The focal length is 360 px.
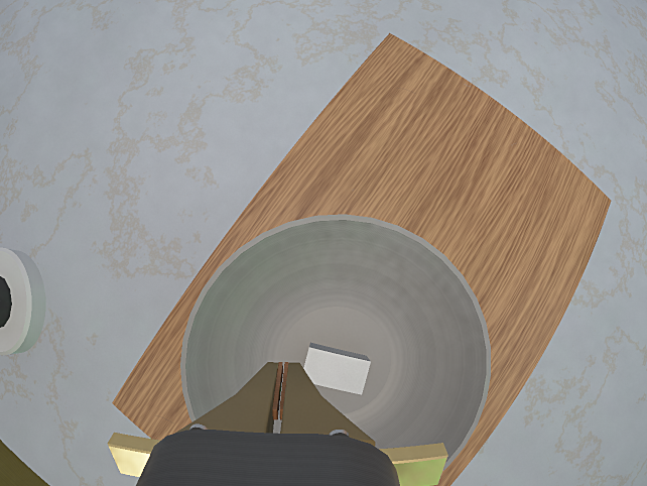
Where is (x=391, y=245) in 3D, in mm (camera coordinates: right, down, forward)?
(38, 1, 199)

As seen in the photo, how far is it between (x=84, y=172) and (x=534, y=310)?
1.182 ft

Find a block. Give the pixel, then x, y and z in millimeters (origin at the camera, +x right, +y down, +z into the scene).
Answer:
(337, 368), at (8, 72, 199)

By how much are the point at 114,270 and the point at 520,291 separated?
0.292 metres

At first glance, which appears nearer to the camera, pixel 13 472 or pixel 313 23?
pixel 313 23

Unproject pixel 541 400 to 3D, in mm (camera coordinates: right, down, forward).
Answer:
(163, 116, 220)

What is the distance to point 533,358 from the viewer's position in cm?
22.4

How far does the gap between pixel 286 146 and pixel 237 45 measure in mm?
104

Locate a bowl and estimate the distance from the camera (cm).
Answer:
[349,310], 22.6 cm

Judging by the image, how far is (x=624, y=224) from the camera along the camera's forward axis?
0.785 ft

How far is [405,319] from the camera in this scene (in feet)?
0.721

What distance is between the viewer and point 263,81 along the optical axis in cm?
25.4

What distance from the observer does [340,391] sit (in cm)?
21.8

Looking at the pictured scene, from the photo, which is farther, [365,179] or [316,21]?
[316,21]

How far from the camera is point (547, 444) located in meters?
0.214

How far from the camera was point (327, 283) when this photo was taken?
224mm

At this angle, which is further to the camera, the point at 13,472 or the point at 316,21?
the point at 13,472

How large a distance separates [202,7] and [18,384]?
372 mm

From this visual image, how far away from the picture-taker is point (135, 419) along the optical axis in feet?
0.712
